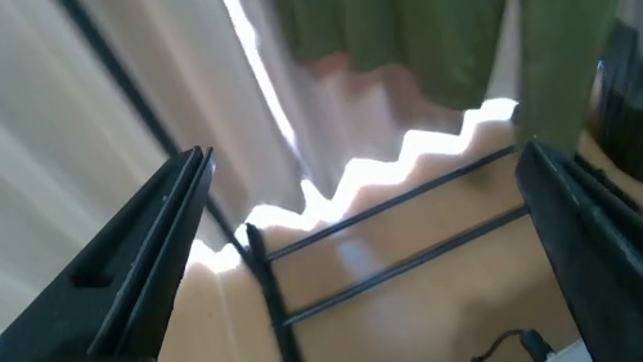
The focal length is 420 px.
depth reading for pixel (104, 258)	10.5 centimetres
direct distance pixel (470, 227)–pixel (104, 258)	84.2 centimetres
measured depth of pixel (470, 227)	86.2 centimetres
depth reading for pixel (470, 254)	82.8 centimetres
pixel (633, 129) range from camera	77.9 centimetres
